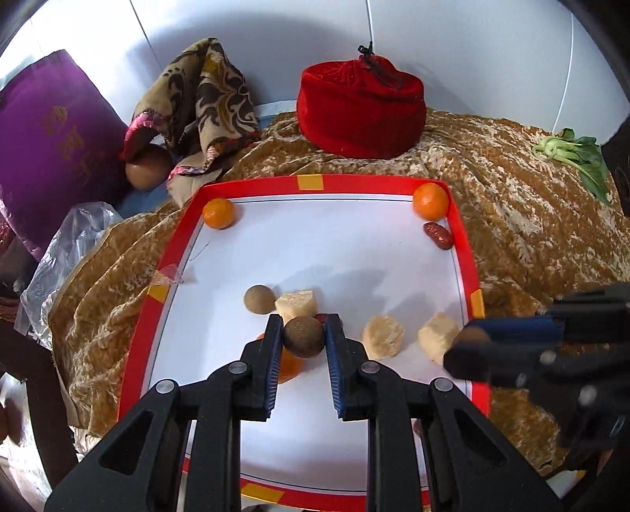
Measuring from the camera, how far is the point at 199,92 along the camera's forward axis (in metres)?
0.234

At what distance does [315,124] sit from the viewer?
25.4cm

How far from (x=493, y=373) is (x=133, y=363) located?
0.234 metres

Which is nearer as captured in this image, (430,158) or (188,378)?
(188,378)

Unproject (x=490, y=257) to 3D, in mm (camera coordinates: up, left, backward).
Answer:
(1, -173, -174)

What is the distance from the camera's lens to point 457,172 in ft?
0.718

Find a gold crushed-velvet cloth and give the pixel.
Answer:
(511, 220)

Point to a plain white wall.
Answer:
[256, 47]

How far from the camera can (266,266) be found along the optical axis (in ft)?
0.672

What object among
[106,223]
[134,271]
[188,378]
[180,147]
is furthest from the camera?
[180,147]

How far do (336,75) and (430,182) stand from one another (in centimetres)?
17.8

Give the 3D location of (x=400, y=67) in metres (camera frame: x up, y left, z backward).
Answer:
(0.299, -0.153, -0.269)

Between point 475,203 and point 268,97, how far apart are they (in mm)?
368

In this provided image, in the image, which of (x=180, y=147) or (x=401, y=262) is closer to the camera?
(x=401, y=262)

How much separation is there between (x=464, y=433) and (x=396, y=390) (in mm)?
28

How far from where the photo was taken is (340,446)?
0.398ft

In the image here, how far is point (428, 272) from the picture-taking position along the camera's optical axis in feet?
0.582

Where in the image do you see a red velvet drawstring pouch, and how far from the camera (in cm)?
(360, 108), 21.5 cm

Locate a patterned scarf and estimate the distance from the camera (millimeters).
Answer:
[201,98], 235 millimeters

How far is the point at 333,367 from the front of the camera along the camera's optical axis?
8.5 cm

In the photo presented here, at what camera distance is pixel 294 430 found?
132 mm
